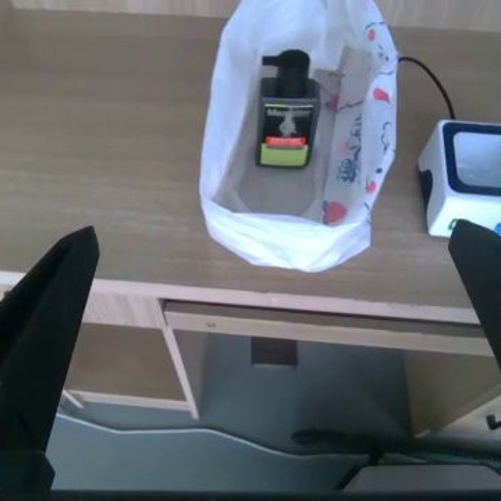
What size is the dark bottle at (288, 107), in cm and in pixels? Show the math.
Real span ≈ 12.5 cm
Edges: (285, 166), (292, 50)
Span in the image = √((292 − 285)² + (166 − 50)²) = 116 px
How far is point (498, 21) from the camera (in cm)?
66.4
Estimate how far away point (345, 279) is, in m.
0.448
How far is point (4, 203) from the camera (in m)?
0.491
